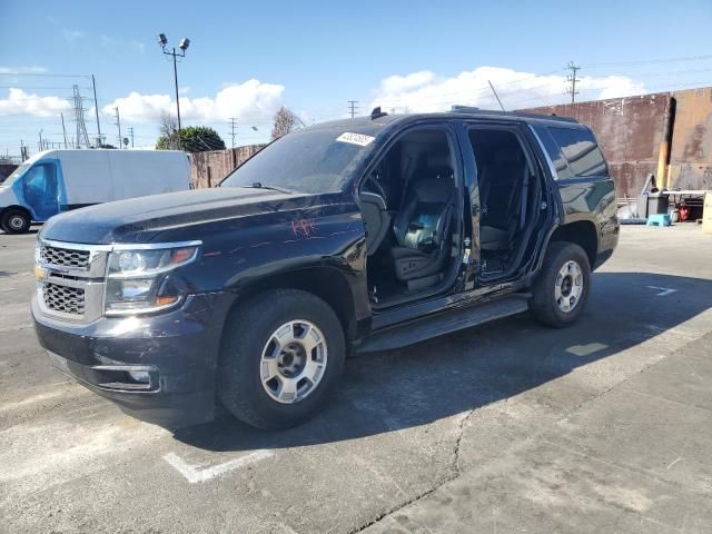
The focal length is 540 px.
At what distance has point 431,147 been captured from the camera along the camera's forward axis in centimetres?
504

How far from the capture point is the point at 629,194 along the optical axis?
18641mm

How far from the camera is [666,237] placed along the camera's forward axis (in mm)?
13219

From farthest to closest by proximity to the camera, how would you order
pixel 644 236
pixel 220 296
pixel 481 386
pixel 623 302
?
pixel 644 236 → pixel 623 302 → pixel 481 386 → pixel 220 296

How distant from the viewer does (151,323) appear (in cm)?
276

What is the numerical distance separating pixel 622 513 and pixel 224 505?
1866mm

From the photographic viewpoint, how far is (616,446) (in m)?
3.10

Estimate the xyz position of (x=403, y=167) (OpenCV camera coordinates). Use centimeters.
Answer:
(46, -96, 524)

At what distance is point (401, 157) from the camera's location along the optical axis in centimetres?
521

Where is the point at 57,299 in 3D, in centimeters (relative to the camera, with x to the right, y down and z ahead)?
(-174, 19, 314)

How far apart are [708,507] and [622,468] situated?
419 millimetres

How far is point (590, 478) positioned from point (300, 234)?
2.05 metres

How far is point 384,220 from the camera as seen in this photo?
4477mm

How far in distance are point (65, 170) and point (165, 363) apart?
17201 millimetres

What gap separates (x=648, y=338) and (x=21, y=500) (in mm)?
5033

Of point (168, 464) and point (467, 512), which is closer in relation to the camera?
point (467, 512)

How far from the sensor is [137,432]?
11.1ft

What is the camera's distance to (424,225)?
4.86m

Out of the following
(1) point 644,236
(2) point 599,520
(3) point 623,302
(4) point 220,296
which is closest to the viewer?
(2) point 599,520

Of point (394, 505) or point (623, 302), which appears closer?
point (394, 505)

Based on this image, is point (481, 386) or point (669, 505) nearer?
point (669, 505)

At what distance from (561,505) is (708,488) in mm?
777

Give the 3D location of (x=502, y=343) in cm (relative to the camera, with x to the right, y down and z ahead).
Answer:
(134, 70, 497)
